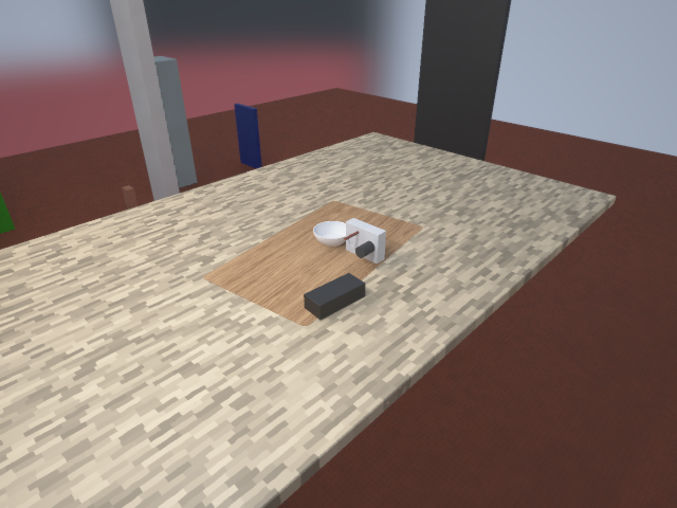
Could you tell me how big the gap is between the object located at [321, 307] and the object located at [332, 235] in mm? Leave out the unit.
157
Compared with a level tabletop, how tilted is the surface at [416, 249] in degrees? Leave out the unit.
0
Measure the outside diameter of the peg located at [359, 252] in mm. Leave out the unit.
28
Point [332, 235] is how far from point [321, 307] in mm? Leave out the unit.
343
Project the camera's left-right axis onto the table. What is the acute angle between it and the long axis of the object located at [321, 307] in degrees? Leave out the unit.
41
